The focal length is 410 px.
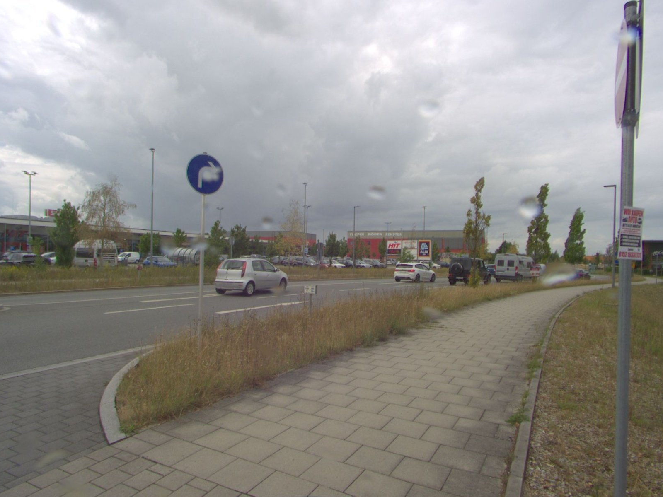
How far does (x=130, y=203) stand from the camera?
2649 centimetres

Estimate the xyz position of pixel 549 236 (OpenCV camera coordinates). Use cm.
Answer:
(1566, -83, 3027)

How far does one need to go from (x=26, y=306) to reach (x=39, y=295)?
423 centimetres

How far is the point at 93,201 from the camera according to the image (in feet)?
80.4

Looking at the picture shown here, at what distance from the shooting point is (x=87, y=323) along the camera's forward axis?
29.2ft

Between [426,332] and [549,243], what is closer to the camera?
[426,332]

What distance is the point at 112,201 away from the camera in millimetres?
25154

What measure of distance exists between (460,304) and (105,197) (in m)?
22.5

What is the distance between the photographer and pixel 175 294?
15.7 metres

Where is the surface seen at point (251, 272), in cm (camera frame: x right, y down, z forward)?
(-320, 90, 1598)

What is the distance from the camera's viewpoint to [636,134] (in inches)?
100

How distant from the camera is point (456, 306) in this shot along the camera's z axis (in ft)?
44.2

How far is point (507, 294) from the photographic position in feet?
65.4

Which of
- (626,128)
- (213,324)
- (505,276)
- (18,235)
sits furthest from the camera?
(18,235)

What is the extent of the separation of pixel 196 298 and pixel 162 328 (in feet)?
19.2

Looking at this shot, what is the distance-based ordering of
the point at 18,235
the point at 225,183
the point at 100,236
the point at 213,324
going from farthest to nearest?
the point at 18,235 > the point at 100,236 > the point at 213,324 > the point at 225,183

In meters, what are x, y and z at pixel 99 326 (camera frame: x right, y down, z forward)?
(-5.02, 1.61, 8.48)

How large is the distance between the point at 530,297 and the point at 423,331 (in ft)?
44.8

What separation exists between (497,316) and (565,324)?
1.90 metres

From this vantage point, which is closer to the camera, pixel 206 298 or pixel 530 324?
pixel 530 324

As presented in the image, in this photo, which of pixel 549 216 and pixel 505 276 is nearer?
pixel 549 216

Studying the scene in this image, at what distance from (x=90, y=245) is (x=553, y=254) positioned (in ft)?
104

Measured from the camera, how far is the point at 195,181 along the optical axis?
5.91 metres
